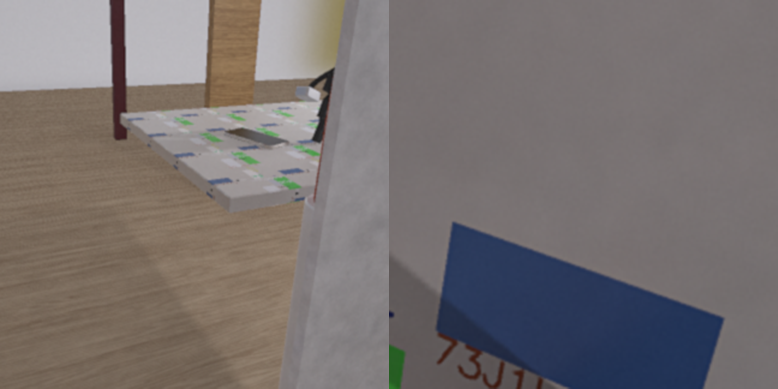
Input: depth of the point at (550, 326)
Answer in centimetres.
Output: approx. 10.3 cm
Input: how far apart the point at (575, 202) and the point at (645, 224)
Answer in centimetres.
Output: approx. 1.2 cm
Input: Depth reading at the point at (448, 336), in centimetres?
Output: approx. 11.1 cm
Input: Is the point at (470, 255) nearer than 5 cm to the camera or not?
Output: no
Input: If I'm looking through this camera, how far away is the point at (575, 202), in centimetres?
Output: approx. 9.6 cm
